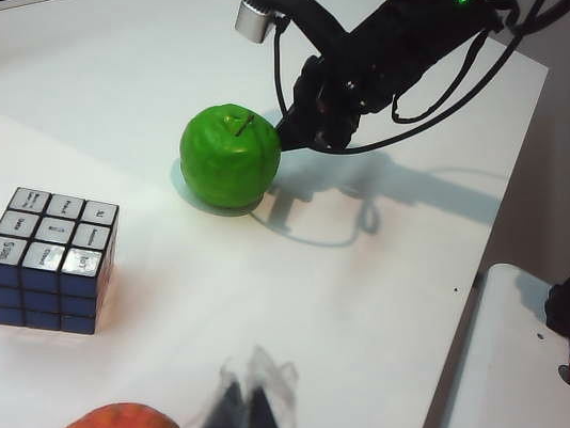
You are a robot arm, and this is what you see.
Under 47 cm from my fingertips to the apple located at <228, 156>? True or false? True.
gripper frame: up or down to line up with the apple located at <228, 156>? Down.
